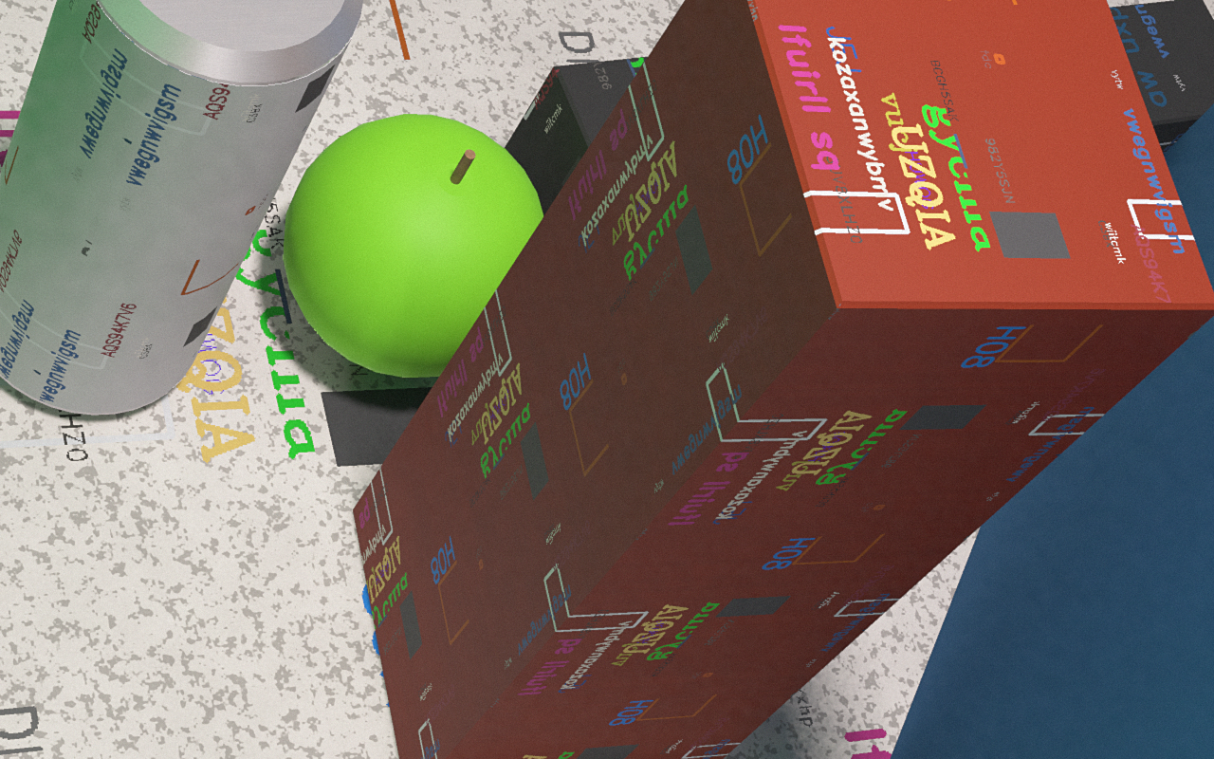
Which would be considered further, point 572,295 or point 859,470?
point 572,295

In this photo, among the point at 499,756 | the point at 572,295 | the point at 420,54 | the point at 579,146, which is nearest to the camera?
the point at 572,295

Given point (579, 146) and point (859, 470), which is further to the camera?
point (579, 146)

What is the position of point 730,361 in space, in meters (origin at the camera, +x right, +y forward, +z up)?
(0.020, 0.406, 0.003)

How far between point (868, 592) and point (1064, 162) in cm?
11.2

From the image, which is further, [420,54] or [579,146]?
[420,54]

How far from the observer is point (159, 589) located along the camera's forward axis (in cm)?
54.5

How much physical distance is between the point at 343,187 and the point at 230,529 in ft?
0.260

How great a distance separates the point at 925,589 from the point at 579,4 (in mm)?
181

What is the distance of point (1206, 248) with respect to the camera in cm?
59.0

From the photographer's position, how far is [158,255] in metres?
0.501

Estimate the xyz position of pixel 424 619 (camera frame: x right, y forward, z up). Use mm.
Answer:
(-38, 531, -50)

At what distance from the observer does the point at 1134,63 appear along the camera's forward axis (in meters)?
0.673

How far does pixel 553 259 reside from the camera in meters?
0.469

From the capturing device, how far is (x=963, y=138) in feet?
1.319

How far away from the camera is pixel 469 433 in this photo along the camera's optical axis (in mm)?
507

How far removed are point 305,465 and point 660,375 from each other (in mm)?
165

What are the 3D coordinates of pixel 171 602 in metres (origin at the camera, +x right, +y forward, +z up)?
(-0.093, 0.544, -0.048)

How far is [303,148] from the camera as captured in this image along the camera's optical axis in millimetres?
617

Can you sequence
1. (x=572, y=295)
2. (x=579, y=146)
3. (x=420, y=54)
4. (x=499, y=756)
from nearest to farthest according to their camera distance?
(x=572, y=295) → (x=499, y=756) → (x=579, y=146) → (x=420, y=54)

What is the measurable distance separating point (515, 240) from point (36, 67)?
0.387ft

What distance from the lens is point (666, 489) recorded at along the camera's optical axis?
1.403ft

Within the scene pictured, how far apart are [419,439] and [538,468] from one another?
0.062 metres
